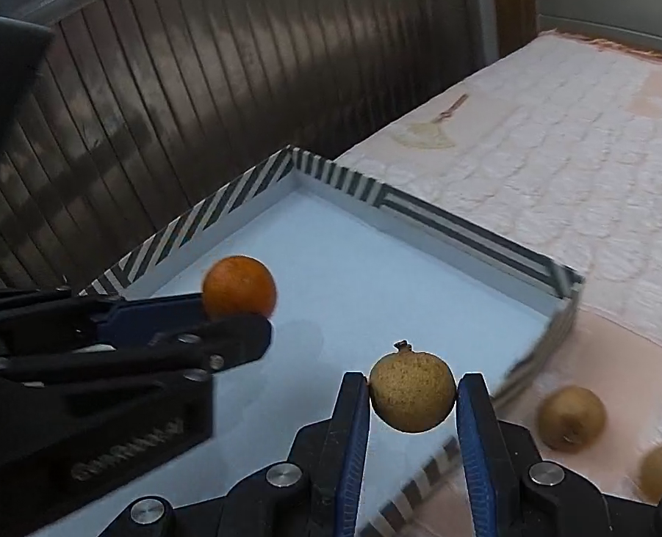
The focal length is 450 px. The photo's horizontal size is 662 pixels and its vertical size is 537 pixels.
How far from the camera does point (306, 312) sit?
0.819 ft

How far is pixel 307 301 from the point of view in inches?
10.05

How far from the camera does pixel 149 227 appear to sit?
0.430m

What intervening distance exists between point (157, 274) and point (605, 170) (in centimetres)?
32.4

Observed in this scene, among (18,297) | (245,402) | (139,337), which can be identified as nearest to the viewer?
(18,297)

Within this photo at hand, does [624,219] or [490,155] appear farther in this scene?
[490,155]

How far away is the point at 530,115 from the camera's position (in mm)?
352

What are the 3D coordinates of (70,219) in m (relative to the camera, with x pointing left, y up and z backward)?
(0.243, 0.045, -0.368)

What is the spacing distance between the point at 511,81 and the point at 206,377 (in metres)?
0.429

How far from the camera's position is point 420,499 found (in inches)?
5.86

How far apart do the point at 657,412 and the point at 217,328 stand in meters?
0.186

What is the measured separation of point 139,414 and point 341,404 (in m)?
0.048

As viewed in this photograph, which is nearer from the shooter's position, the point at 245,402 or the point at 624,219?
the point at 245,402

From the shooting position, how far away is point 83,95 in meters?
0.332

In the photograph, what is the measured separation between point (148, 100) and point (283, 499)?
39.5 centimetres

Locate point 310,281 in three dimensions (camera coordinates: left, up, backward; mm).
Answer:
(12, -8, -267)

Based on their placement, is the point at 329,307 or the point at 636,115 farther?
the point at 636,115

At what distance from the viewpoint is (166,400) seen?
0.322 ft

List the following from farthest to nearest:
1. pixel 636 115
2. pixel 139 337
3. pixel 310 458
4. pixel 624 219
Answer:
1. pixel 636 115
2. pixel 624 219
3. pixel 139 337
4. pixel 310 458

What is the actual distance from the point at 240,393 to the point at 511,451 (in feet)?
0.531

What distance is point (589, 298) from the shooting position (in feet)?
0.677

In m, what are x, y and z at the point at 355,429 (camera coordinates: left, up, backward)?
(-0.005, -0.036, -0.097)

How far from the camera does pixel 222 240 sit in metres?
0.319
